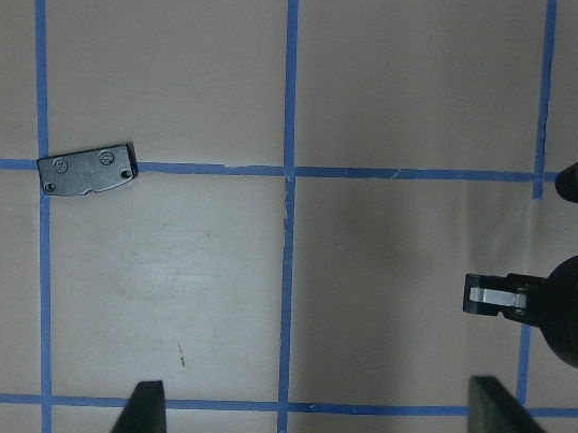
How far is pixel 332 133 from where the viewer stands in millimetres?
482

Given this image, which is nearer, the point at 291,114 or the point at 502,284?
the point at 502,284

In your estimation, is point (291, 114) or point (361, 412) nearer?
point (291, 114)

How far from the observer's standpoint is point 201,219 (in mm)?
488

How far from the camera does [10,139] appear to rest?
475mm

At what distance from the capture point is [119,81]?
0.472 m

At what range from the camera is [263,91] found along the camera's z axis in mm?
477

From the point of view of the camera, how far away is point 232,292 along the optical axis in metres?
0.496

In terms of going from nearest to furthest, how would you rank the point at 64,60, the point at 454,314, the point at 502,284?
the point at 502,284
the point at 64,60
the point at 454,314

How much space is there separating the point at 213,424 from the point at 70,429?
14.7 cm

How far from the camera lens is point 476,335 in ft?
1.663

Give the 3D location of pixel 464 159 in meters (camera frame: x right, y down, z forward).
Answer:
(0.170, -0.055, 0.488)

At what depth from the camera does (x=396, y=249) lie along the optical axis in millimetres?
496

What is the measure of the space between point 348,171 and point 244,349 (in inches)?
8.12

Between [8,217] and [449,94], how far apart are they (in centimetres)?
44.7

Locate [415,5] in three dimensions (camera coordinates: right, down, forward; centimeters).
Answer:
(11.9, -19.9, 47.2)

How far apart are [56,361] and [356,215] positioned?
0.335 m

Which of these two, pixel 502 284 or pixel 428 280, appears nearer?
pixel 502 284

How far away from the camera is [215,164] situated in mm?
483

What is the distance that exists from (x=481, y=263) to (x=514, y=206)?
6.4 centimetres

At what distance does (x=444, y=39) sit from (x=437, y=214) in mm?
167

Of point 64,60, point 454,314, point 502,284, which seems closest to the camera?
point 502,284

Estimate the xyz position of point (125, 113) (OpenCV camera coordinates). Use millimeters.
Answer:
(-158, -100, 475)
